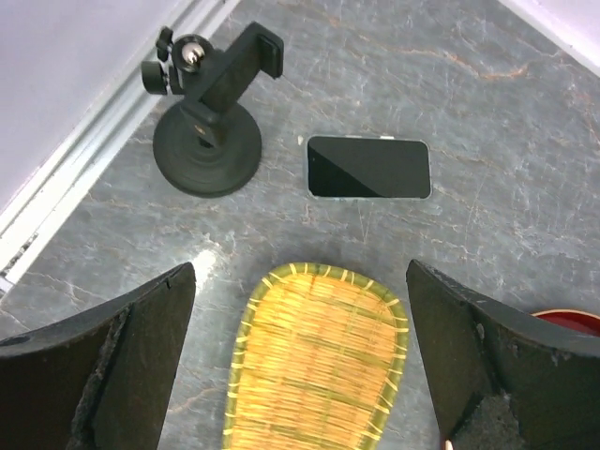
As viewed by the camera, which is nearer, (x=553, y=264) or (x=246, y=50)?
(x=246, y=50)

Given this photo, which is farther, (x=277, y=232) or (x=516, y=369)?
(x=277, y=232)

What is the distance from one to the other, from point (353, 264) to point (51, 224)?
1.026 feet

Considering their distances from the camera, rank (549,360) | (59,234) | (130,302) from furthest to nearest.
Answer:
1. (59,234)
2. (130,302)
3. (549,360)

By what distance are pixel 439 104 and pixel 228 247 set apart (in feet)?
1.015

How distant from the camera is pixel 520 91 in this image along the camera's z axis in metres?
0.477

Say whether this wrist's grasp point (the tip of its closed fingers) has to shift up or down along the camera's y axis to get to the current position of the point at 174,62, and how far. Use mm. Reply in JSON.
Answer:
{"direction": "up", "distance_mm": 121}

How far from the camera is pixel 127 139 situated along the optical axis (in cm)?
38.2

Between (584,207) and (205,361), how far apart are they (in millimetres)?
501

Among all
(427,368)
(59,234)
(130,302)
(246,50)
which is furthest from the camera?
(59,234)

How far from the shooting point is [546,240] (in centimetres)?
45.5

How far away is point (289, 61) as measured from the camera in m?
0.426

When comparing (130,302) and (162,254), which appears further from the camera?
(162,254)

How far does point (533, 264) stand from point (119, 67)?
0.547 meters

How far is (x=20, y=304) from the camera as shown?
345 mm

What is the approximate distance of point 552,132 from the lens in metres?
0.478

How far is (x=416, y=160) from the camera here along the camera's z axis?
42.7 centimetres

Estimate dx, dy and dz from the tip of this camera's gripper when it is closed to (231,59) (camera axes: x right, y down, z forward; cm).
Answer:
(-4.2, -11.6, 6.4)

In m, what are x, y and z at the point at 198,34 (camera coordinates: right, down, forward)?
(-0.121, -0.217, 0.412)

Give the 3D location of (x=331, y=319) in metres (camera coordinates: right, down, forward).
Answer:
(0.027, 0.097, 0.386)

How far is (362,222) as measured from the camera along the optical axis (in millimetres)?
416

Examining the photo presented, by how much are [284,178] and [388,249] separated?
0.466ft

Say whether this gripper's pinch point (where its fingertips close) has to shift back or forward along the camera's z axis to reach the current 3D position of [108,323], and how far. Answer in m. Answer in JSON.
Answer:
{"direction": "back", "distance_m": 0.062}

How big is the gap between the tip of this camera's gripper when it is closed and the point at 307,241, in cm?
25.2

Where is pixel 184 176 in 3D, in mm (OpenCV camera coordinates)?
(-124, -51, 375)

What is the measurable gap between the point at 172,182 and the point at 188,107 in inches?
7.36

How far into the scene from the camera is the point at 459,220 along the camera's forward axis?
0.438 metres
